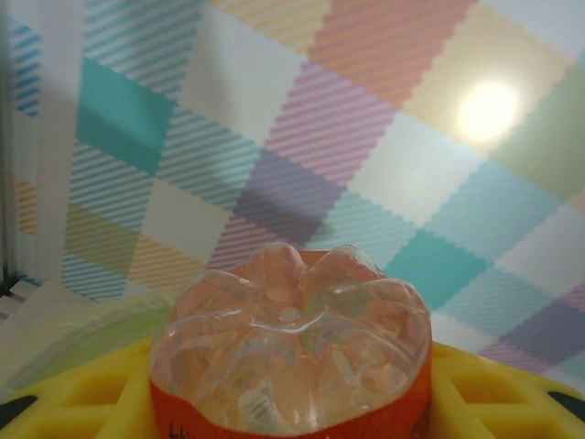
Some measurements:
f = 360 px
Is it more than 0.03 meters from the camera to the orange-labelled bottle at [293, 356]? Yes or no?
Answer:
Yes.
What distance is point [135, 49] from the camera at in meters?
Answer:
Roughly 0.298 meters.
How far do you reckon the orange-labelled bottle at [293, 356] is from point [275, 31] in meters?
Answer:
Around 0.273 meters, point to point.
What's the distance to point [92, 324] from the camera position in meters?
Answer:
Roughly 0.206 meters from the viewpoint.
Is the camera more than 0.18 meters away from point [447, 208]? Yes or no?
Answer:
Yes.
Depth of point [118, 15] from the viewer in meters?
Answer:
The depth is 0.284 meters.
